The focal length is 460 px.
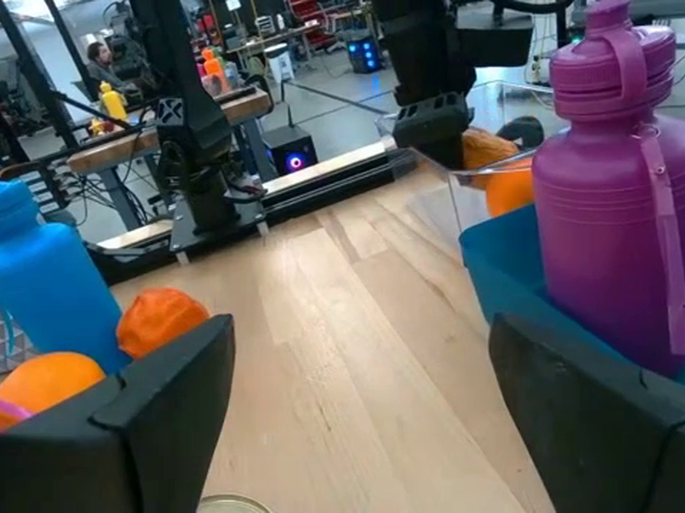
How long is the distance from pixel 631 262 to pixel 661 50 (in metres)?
0.092

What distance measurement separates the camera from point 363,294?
413 mm

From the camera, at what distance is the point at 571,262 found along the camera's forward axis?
240mm

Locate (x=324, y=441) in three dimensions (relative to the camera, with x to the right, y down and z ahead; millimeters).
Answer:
(-11, 114, 287)

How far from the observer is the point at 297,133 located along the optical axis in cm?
256.0

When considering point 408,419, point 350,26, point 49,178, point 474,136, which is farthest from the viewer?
point 350,26

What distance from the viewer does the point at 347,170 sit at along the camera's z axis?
25.66 inches

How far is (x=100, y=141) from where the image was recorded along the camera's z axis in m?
1.665

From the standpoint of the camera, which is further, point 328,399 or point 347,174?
point 347,174

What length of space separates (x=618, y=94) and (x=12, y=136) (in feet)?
6.630

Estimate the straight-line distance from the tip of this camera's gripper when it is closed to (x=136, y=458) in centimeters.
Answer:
6.0

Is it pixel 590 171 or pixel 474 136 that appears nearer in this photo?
pixel 590 171

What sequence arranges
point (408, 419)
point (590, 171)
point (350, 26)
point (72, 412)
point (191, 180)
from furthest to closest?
point (350, 26), point (191, 180), point (408, 419), point (590, 171), point (72, 412)

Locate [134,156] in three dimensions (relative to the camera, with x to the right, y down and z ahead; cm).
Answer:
(-75.0, -36.4, 163.6)

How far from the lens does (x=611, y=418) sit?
7.1 cm

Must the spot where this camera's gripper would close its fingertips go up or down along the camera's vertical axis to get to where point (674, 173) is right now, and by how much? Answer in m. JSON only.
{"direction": "up", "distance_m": 0.053}

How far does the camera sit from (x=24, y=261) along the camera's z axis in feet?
1.086

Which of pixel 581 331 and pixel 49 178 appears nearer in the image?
pixel 581 331

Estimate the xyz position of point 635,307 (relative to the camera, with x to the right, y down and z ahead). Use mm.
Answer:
(146, 25, 235)

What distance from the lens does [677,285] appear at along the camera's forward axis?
0.687ft

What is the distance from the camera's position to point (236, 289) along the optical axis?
0.479 metres

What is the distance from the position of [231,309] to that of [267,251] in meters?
0.109

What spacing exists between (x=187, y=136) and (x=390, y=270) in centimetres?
27.6

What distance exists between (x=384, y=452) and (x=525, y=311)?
4.52 inches

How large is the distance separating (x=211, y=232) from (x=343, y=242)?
0.180 metres

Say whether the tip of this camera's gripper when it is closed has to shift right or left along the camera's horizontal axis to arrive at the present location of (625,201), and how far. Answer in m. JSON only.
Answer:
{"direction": "right", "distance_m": 0.118}

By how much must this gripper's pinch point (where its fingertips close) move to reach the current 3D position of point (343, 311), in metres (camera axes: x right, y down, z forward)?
(-0.006, 0.029, 0.289)
